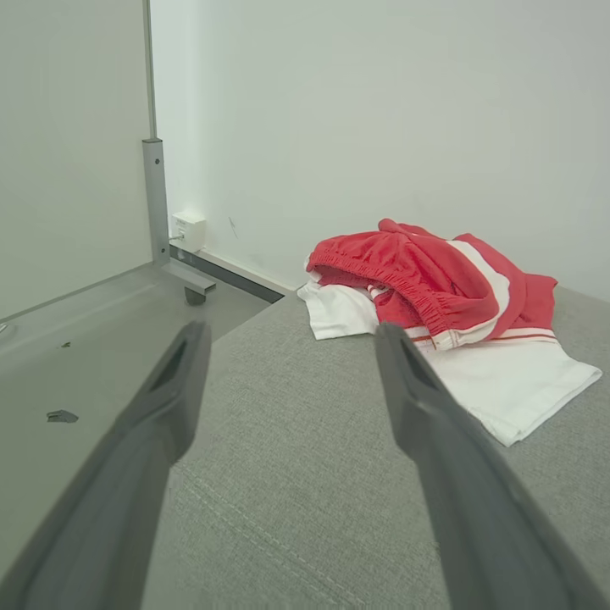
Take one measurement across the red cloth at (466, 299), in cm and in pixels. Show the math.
True size ≈ 22.4 cm
Edges: (342, 235), (543, 339)
Apparent size = √((543 − 342)² + (339 − 235)²) = 226 px
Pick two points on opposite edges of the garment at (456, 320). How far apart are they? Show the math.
True size ≈ 27.1 cm
Edges: (320, 244), (580, 391)
Apparent size = √((580 − 320)² + (391 − 244)²) = 299 px
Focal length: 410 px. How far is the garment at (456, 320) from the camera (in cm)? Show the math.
Depth = focal length × true size / apparent size = 410 × 27.1 / 299 = 37.2 cm
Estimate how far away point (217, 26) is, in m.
0.856
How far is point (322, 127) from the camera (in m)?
0.812
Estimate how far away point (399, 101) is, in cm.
71.3
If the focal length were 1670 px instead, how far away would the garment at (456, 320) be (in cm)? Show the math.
Depth = focal length × true size / apparent size = 1670 × 27.1 / 299 = 151.4 cm
